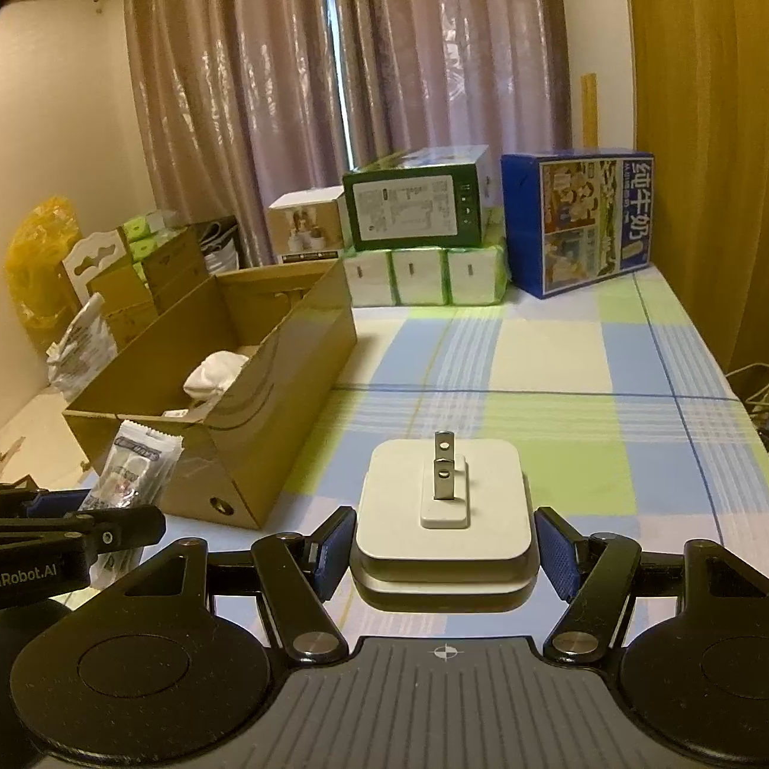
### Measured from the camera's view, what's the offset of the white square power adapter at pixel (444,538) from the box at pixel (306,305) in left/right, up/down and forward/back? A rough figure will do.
0.15 m to the right / 0.15 m down / 0.34 m back

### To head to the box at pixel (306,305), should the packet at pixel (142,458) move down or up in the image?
up

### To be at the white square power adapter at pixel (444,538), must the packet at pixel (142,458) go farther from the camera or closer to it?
closer

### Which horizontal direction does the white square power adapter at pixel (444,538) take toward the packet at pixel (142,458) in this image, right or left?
left

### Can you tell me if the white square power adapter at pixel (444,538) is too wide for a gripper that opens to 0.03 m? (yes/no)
yes

